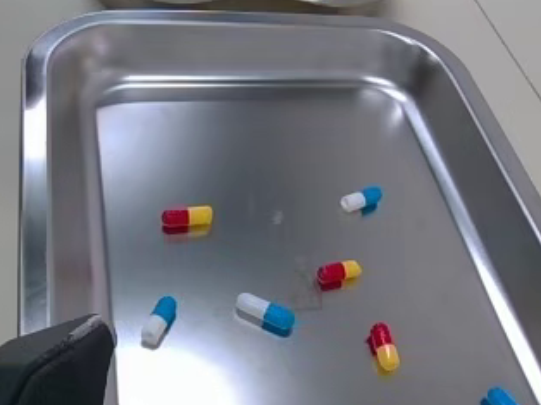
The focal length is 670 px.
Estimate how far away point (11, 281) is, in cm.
24.8
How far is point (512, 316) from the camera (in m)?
0.276
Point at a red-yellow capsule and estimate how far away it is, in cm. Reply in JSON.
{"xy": [336, 274], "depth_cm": 26.9}
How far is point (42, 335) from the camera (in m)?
0.088
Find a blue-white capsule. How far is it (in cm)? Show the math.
Position in the image: (262, 314)
Endpoints: (236, 303), (294, 326)
Apparent span = √((294 - 236)² + (326 - 303)²) = 62 px
True span ≈ 2.4 cm
Depth = focal length × true span / apparent span = 670 × 2.4 / 62 = 25.9 cm
